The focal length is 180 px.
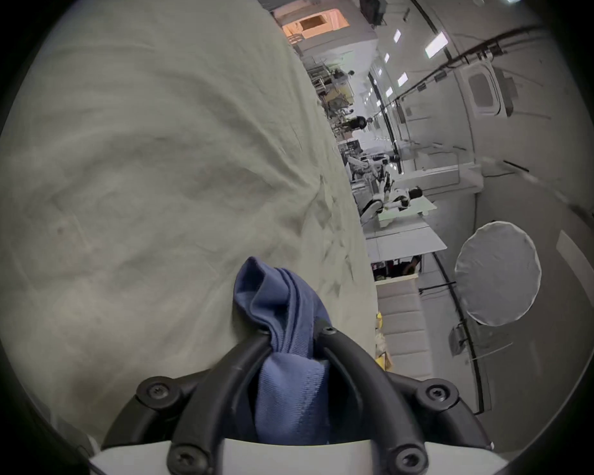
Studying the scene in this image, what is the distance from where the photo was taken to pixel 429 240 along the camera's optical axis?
9.063ft

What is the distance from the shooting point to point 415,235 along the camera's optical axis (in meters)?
3.116

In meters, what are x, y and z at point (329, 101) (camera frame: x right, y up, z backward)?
(1.049, 4.460, -4.841)

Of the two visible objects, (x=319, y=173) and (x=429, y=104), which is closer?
(x=319, y=173)

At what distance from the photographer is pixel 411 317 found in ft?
3.232

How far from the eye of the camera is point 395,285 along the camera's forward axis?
126.9 centimetres

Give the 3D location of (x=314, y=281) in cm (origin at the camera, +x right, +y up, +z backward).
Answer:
(2.7, -6.9, -28.0)

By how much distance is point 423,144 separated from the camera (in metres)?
6.059

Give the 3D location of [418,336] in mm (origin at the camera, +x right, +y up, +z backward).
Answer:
(743, -605, -856)

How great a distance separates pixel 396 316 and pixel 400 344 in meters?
0.212

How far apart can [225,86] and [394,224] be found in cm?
436.8

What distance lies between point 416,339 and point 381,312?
0.327 m

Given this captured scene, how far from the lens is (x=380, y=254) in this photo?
3.047 meters

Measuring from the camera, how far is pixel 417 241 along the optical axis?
9.510ft

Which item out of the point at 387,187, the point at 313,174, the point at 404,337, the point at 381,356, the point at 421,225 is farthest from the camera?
the point at 421,225

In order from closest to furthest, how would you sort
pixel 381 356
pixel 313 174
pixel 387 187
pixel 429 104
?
pixel 313 174 → pixel 381 356 → pixel 387 187 → pixel 429 104

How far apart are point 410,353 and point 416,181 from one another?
593.7 centimetres

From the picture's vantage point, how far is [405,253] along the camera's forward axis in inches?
108.52

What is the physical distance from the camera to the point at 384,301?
1.191 m

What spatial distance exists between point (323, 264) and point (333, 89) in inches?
253.13

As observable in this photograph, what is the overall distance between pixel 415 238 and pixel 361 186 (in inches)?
67.21

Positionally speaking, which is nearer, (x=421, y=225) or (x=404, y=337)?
(x=404, y=337)
